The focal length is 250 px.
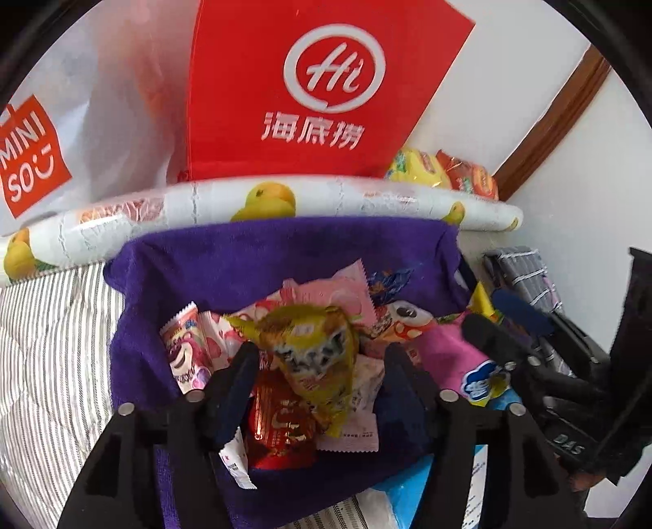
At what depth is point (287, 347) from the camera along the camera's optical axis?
4.12 inches

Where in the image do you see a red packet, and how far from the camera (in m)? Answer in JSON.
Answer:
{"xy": [281, 427], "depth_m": 0.125}

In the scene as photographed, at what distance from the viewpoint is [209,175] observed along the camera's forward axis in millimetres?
204

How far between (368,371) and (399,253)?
0.152 meters

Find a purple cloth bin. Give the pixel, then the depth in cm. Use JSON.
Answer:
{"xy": [245, 261], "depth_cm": 19.9}

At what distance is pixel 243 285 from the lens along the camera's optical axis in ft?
0.641

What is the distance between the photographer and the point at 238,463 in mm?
97

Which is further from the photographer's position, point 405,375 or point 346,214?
point 346,214

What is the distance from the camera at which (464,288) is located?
264 mm

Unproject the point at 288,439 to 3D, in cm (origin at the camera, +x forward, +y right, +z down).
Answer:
(12.5, -1.9, 9.2)

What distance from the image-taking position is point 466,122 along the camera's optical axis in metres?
0.342

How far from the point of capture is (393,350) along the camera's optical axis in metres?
0.098

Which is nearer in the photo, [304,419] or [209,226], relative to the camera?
[304,419]

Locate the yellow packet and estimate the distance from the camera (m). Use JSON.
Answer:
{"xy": [314, 354], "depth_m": 0.102}

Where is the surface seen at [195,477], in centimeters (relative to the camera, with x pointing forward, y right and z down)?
(4.1, -3.1, 4.8)

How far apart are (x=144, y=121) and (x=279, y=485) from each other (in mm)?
283

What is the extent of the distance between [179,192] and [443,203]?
0.930 ft

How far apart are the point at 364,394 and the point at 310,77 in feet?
0.771

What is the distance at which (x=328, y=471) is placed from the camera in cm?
12.4
